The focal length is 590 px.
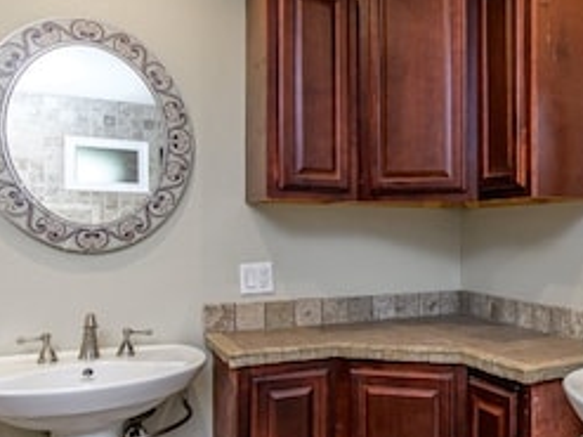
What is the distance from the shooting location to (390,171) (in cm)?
214

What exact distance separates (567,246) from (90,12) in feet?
5.97

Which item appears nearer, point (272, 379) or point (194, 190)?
point (272, 379)

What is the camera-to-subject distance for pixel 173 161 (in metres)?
2.30

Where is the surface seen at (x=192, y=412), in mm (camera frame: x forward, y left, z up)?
(2251, 322, -702)

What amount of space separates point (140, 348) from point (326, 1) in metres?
1.38

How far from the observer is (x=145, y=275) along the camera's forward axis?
228cm

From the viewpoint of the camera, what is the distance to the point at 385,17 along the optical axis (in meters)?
2.16

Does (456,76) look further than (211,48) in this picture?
No

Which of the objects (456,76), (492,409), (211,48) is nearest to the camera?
(492,409)

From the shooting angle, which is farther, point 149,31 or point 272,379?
point 149,31

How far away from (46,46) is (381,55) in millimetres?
1071

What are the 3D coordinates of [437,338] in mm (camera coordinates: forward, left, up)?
(2010, -523, -426)

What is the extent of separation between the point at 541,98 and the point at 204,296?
139cm

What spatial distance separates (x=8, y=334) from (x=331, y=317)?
1073 millimetres

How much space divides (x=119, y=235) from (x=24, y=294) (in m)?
0.33

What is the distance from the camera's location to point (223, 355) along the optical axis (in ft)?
6.61

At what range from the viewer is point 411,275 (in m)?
2.58

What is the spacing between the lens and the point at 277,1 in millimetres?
2168

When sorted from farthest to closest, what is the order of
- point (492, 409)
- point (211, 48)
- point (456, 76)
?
1. point (211, 48)
2. point (456, 76)
3. point (492, 409)

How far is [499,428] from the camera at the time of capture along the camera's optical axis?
1.63 meters

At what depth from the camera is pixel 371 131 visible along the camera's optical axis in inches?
86.2

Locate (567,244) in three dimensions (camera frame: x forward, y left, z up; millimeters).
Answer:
(1980, -1005, -91)
